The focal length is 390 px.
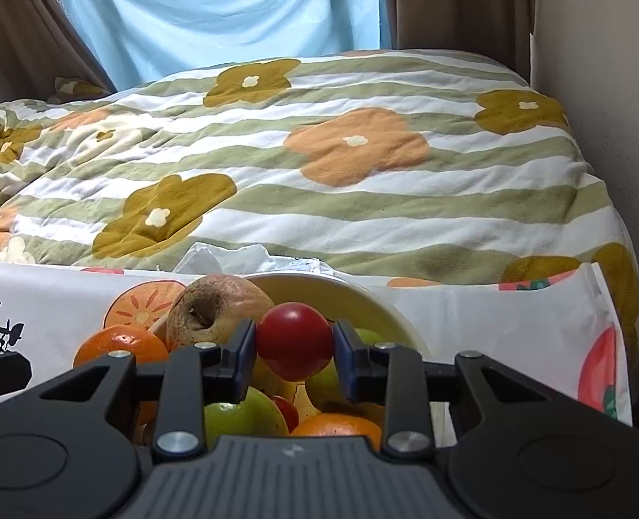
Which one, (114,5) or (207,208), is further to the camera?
(114,5)

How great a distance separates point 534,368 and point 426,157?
0.56 m

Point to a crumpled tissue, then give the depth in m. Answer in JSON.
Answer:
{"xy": [230, 253], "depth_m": 0.506}

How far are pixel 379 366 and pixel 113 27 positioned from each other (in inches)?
70.41

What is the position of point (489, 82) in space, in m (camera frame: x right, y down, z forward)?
(0.464, -0.463, 0.910)

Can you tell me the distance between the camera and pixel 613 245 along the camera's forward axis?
0.46 metres

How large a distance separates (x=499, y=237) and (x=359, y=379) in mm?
521

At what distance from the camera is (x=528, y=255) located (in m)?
0.52

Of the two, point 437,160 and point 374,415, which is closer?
point 374,415

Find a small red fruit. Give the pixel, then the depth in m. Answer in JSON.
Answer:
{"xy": [294, 349], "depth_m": 0.135}

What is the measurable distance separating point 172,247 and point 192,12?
1178mm

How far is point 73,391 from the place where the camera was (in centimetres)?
7.4

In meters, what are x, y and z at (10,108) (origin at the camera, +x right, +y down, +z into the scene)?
(-1.222, -0.588, 1.119)

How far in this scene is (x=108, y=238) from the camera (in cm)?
70.4

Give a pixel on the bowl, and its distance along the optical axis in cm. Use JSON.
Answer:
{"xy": [340, 290], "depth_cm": 26.6}

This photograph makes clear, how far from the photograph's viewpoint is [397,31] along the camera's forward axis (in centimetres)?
117.9

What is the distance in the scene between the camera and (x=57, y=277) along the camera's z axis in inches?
14.06

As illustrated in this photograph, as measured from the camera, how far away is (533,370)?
0.766 feet

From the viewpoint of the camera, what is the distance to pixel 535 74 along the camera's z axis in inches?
42.53

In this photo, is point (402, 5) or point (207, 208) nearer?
point (207, 208)
